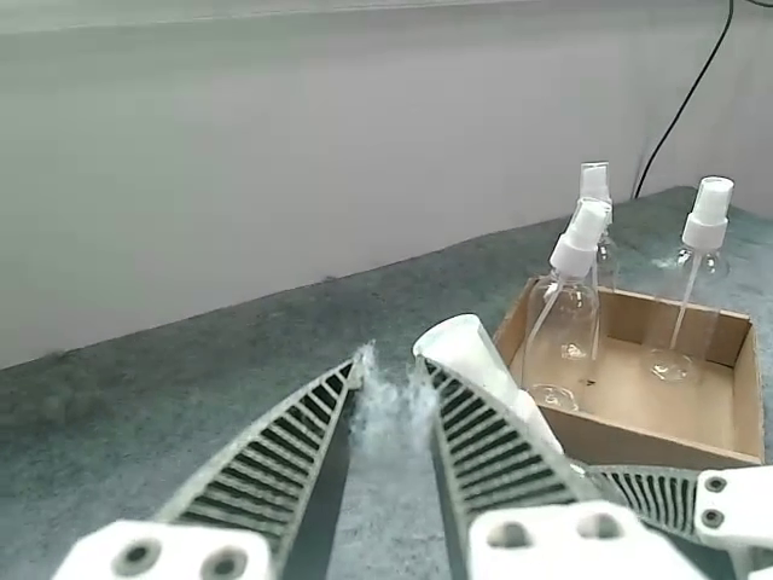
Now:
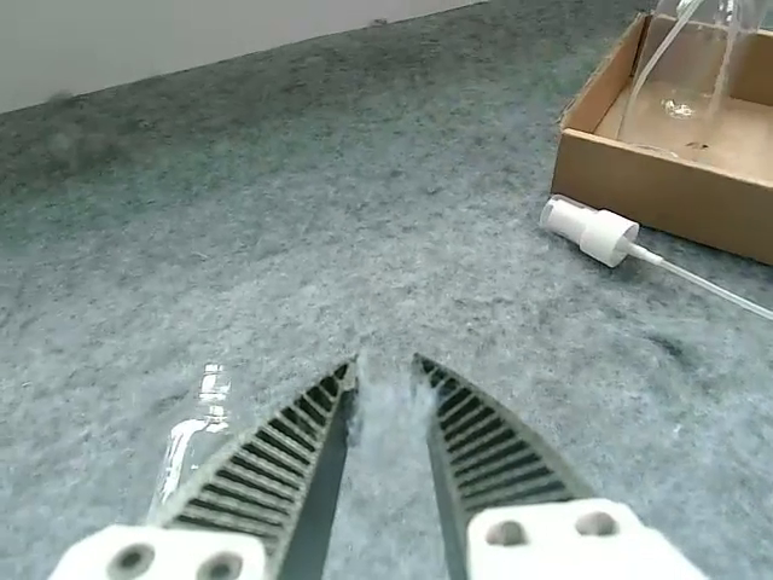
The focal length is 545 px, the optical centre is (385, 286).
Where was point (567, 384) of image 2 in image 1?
out of view
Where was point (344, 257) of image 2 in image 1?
hidden
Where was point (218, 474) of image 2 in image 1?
on the gripper
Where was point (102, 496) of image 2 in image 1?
out of view
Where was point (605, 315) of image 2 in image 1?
hidden
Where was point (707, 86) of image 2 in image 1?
[583, 339]
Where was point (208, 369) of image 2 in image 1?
out of view
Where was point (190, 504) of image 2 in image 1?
on the gripper
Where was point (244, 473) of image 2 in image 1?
on the gripper
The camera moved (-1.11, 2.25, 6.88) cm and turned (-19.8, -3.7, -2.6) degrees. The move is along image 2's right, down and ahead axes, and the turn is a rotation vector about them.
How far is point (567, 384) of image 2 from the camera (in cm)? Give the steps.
Match in image 1: out of view, so can't triangulate
Depth ≈ 22.4 cm
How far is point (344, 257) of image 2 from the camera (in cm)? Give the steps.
Match in image 1: hidden, so can't triangulate
Depth ≈ 28.2 cm
